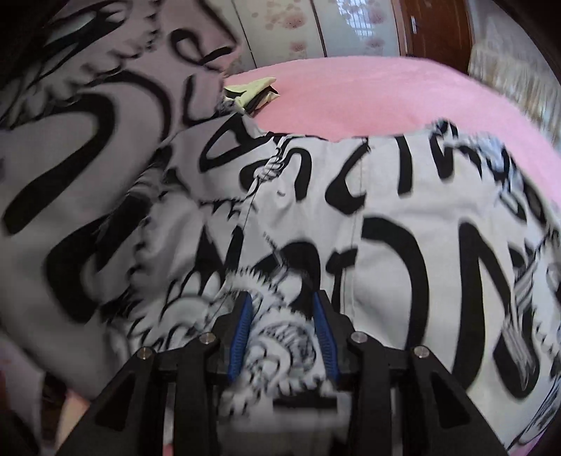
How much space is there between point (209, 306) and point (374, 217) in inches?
4.66

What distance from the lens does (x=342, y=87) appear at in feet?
1.254

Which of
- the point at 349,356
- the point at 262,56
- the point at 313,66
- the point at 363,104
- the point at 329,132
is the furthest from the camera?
the point at 262,56

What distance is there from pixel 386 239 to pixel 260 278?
8.0 centimetres

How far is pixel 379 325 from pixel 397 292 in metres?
0.020

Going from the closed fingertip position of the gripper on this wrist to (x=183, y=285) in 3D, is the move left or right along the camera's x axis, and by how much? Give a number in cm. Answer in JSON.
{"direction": "left", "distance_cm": 6.3}

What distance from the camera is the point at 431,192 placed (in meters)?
0.133

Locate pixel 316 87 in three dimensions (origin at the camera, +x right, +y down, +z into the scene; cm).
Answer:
(8.5, -37.3, 42.0)

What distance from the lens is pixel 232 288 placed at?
124 mm

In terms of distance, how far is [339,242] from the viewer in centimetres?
13.0

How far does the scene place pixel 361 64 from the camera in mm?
620

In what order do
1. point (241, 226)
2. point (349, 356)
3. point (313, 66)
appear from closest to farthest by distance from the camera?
point (349, 356) → point (241, 226) → point (313, 66)

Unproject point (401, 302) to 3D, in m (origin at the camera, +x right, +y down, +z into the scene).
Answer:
(0.063, 0.032, 0.098)

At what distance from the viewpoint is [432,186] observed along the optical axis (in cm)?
13.6

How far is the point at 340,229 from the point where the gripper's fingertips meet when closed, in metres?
0.058

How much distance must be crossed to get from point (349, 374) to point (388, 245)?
0.083 metres

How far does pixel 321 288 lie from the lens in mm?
116

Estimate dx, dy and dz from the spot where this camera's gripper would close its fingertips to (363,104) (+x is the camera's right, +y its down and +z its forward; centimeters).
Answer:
(13.7, -26.6, 16.0)

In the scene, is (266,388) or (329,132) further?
(329,132)

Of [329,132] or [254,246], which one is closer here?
[254,246]

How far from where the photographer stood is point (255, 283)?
123 mm

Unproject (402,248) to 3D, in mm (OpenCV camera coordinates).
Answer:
(72, 4, 115)

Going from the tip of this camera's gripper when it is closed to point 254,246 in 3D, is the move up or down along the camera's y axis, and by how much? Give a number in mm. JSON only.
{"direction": "up", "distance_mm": 34}

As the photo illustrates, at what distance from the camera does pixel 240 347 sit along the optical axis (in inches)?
3.16

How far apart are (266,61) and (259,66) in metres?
0.096

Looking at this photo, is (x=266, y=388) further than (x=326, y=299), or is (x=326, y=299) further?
(x=326, y=299)

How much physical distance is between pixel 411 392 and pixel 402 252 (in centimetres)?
8.3
